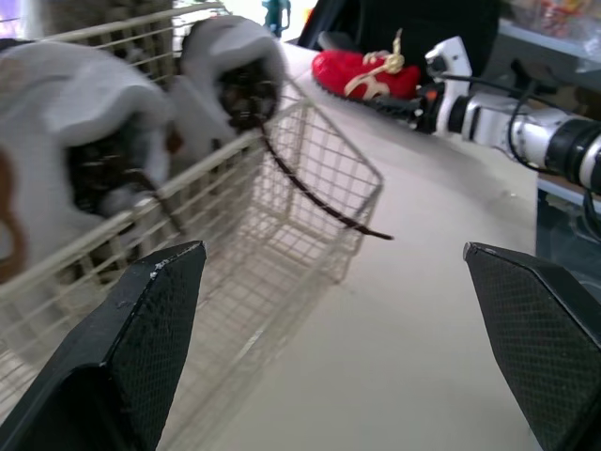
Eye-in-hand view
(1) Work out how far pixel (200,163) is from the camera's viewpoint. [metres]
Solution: 0.173 metres
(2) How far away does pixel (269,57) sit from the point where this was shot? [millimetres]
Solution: 192 millimetres
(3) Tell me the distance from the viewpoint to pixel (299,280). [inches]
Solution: 12.4 inches
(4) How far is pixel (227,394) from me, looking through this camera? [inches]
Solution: 9.4 inches
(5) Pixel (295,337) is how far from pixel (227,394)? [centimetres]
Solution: 6.3 centimetres
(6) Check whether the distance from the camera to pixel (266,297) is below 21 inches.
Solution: yes
